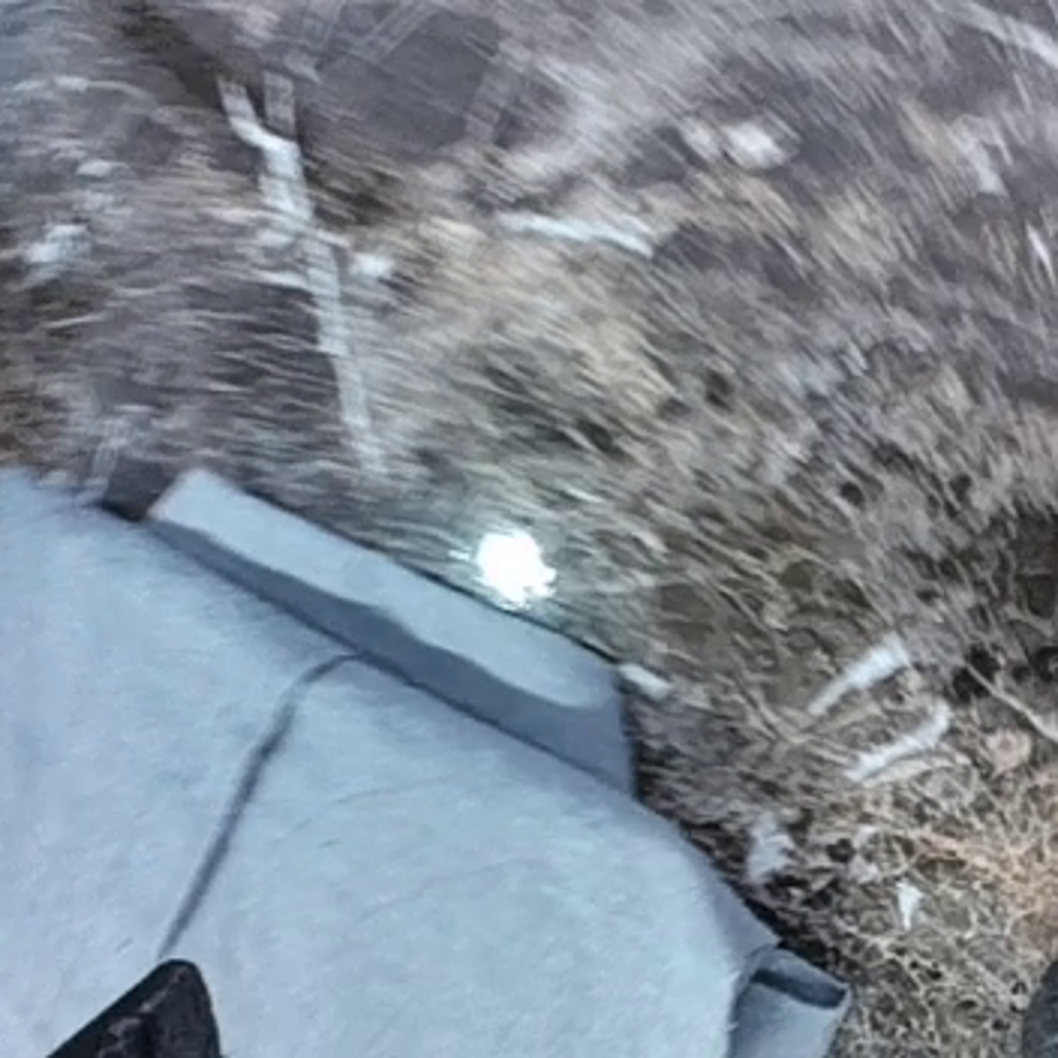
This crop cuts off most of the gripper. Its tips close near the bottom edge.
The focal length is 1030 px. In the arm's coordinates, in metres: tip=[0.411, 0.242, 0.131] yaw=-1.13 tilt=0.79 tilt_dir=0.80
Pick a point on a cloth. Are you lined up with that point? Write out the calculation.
Cloth: at (205, 734)
Going straight down, the gripper lands at: (811, 905)
Error right in the image: about -0.130 m
Error up in the image: about 0.035 m
Image right, in the arm's axes = (cos(yaw), sin(yaw)) = (cos(-1.13), sin(-1.13)) = (0.427, -0.904)
Image up, in the arm's axes = (-sin(yaw), cos(yaw)) = (0.904, 0.427)
Move = error right * image right + error up * image up = -0.130 * (0.427, -0.904) + 0.035 * (0.904, 0.427) = (-0.024, 0.132) m
Goal = tip + move = (0.411, 0.242) + (-0.024, 0.132) = (0.387, 0.374) m
Distance to move = sqrt((-0.024)^2 + 0.132^2) = 0.134 m
Lined up (within 0.02 m)? 0.134 >= 0.02, so no
